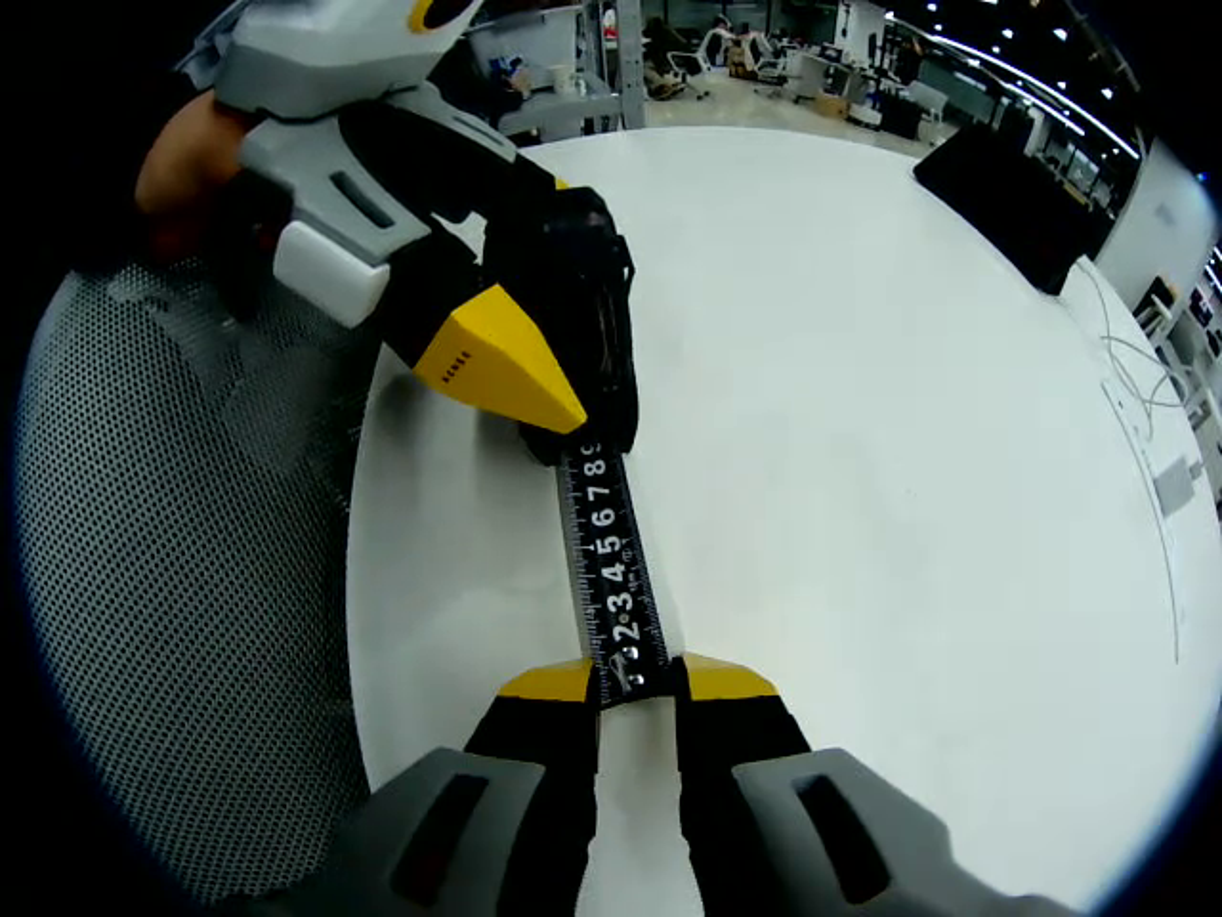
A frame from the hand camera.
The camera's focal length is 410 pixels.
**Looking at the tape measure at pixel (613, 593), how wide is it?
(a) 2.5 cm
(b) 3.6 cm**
a

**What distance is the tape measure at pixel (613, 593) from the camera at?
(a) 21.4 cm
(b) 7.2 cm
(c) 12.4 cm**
c

